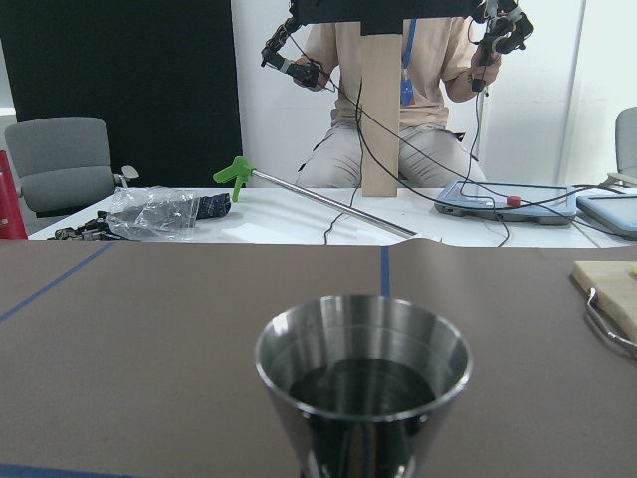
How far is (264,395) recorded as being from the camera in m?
0.457

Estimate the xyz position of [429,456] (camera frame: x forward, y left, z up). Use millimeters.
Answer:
(376, -90, -175)

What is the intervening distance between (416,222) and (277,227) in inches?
12.87

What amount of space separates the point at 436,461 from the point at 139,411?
0.270 metres

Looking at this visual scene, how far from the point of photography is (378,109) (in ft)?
3.862

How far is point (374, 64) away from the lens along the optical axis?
1.148 metres

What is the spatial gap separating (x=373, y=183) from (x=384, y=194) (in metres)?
0.049

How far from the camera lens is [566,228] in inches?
41.01

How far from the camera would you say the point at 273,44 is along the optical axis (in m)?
1.113

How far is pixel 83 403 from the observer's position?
1.462 feet

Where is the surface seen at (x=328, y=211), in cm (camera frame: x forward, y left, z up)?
(120.7, -2.6, 7.8)

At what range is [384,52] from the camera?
3.732 feet

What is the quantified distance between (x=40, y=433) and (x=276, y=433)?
21.0 centimetres

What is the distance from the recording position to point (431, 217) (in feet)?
3.690

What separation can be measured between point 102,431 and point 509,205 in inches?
38.72

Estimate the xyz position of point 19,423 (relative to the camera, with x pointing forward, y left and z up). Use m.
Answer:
(0.422, 0.275, -0.167)

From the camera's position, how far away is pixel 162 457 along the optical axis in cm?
38.3
